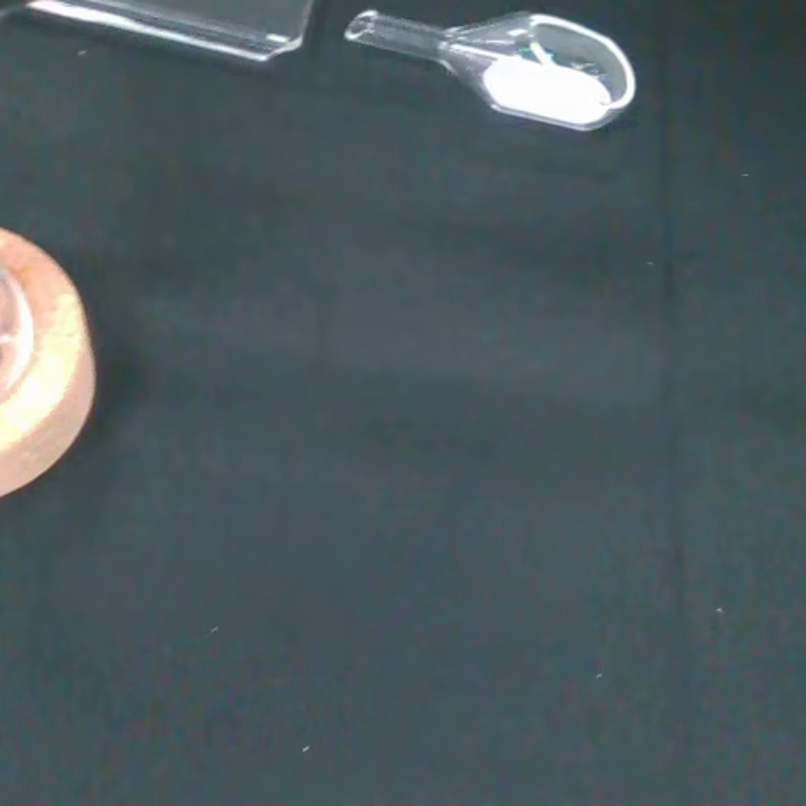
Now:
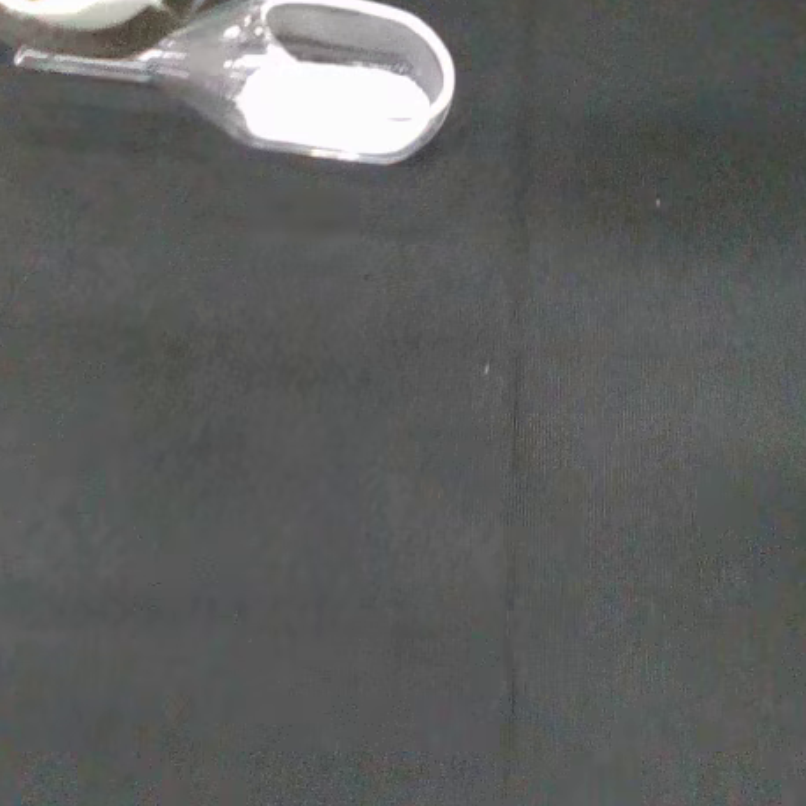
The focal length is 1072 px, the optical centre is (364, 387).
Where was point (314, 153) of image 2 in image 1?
[537, 119]
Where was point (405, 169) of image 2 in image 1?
[594, 136]
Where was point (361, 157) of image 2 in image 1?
[568, 125]
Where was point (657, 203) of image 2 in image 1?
[747, 174]
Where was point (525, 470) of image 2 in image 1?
[677, 327]
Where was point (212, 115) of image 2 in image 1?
[473, 87]
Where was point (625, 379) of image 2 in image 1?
[733, 279]
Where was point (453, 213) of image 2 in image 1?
[624, 168]
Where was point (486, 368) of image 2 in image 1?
[651, 265]
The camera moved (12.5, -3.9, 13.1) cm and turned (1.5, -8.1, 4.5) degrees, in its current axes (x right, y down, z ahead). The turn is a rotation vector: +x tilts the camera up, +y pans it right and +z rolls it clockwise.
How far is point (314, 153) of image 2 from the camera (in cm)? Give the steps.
Same point in image 1: (537, 119)
Lens distortion: small
Corrected for the turn = (537, 119) rotated by (-1.5, 8.1, -4.5) degrees = (674, 121)
Disparity in x = 674 - 314 = 360 px
Pixels from centre = 674 - 364 = 310 px
Depth = (focal length * move right - pixels from centre * move ahead) / disparity = (1072 * 12.5 - 310 * 13.1) / 360 = (13400 - 4061) / 360 = 9339 / 360 = 25.9 cm
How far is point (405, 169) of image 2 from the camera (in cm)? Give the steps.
Same point in image 1: (594, 136)
Lens distortion: small
Corrected for the turn = (594, 136) rotated by (-1.5, 8.1, -4.5) degrees = (736, 132)
Disparity in x = 736 - 405 = 331 px
Pixels from centre = 736 - 364 = 372 px
Depth = (focal length * move right - pixels from centre * move ahead) / disparity = (1072 * 12.5 - 372 * 13.1) / 331 = (13400 - 4873.2) / 331 = 8526.8 / 331 = 25.8 cm
